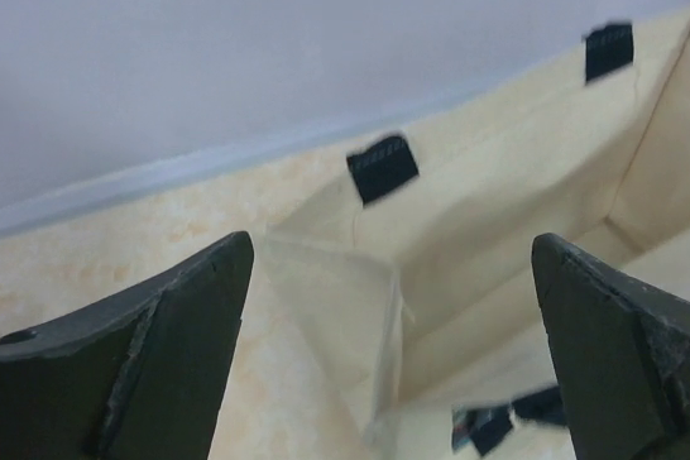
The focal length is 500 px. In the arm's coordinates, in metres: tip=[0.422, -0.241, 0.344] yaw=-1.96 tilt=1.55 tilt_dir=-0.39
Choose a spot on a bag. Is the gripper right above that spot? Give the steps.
Bag: at (522, 182)
Going straight down, the gripper lands at: (409, 455)
Gap right in the image ~ 0.087 m
Gap up in the image ~ 0.145 m
Image right, in the arm's axes = (cos(yaw), sin(yaw)) = (cos(-1.96), sin(-1.96)) = (-0.379, -0.925)
Image up, in the arm's axes = (-sin(yaw), cos(yaw)) = (0.925, -0.379)
Move = gap right * image right + gap up * image up = 0.087 * (-0.379, -0.925) + 0.145 * (0.925, -0.379) = (0.101, -0.135) m
New position = tip + move = (0.422, -0.241) + (0.101, -0.135) = (0.523, -0.376) m
Length of the move = sqrt(0.101**2 + (-0.135)**2) = 0.169 m
Lined up (within 0.02 m)? 0.169 >= 0.02, so no
